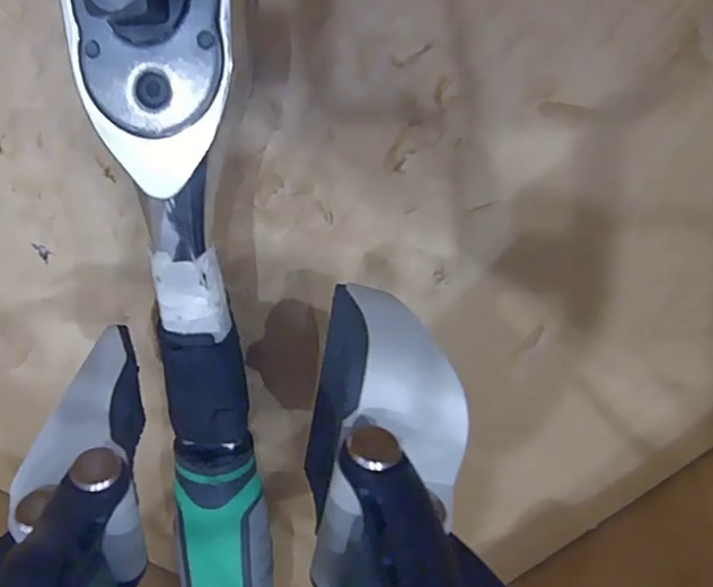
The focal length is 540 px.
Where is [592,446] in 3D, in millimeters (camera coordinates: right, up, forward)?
(64, -43, 161)

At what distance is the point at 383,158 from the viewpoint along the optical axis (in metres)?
0.122

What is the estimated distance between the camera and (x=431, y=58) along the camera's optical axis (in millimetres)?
111

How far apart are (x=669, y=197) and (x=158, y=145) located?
0.107 metres

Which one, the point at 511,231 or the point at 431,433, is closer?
the point at 431,433

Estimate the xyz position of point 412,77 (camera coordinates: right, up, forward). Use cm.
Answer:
(1.1, 4.3, 11.3)

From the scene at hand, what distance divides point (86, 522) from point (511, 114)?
0.108 m

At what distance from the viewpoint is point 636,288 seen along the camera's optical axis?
0.456 ft

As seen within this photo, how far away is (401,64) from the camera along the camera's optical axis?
11.1 centimetres

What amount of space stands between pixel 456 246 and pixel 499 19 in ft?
0.158

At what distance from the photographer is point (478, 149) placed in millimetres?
122

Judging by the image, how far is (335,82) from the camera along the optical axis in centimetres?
11.2

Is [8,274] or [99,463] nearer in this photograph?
[99,463]

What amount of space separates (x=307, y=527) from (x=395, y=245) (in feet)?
0.341

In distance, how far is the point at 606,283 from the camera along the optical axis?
138 mm

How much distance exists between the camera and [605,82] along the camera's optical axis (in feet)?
0.378

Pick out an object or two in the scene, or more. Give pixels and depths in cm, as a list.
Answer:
- chrome ratchet (149, 42): 8.6 cm
